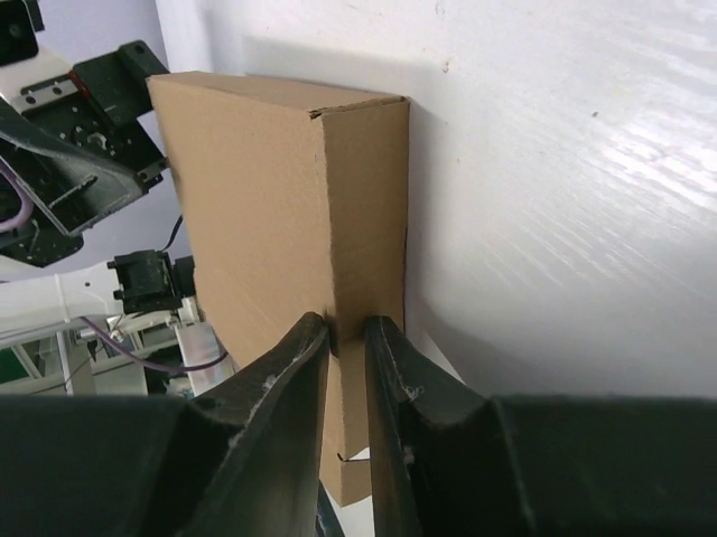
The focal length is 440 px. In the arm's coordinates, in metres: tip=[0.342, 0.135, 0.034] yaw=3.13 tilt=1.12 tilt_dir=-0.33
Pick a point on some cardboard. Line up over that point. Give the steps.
Cardboard: at (289, 170)
Going straight down, the gripper lands at: (349, 319)
Error right in the image ≈ -0.025 m
Error up in the image ≈ 0.047 m
Image right, in the arm's axes = (cos(yaw), sin(yaw)) = (cos(3.13), sin(3.13)) = (-1.000, 0.012)
Image up, in the arm's axes = (-sin(yaw), cos(yaw)) = (-0.012, -1.000)
Move = error right × image right + error up × image up = -0.025 × (-1.000, 0.012) + 0.047 × (-0.012, -1.000) = (0.024, -0.047) m
Goal = tip + move = (0.342, 0.135) + (0.024, -0.047) = (0.366, 0.088) m
Length of the move = √(0.024² + (-0.047)²) = 0.053 m
Lined up before moving (within 0.02 m)? 0.053 ≥ 0.02, so no
